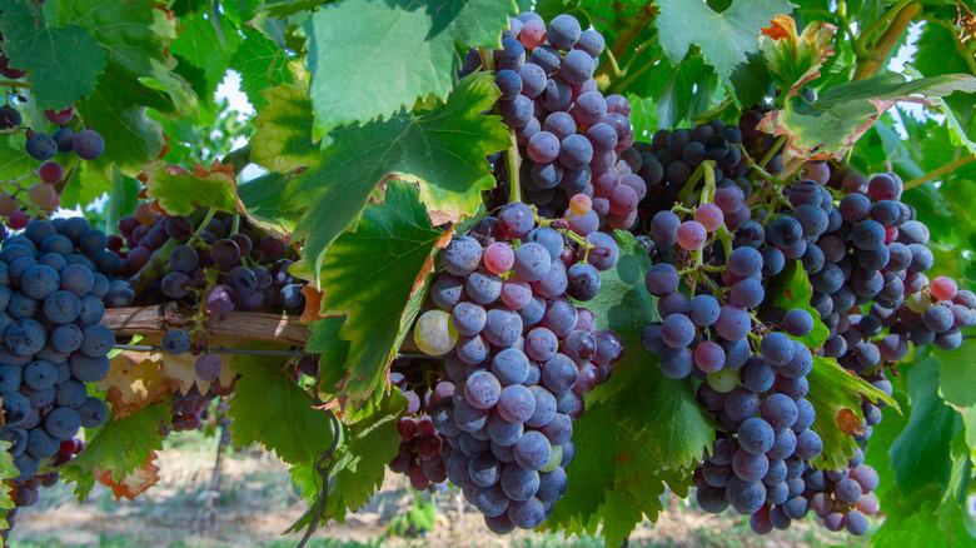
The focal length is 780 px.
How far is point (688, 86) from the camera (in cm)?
51.2
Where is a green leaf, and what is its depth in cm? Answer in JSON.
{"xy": [403, 154], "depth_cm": 34.1}
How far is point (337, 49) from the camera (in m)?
0.28
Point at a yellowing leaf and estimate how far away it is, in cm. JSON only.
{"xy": [192, 188], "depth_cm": 42.6}
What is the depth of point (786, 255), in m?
0.40
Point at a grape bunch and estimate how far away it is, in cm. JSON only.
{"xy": [517, 358], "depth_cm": 33.6}
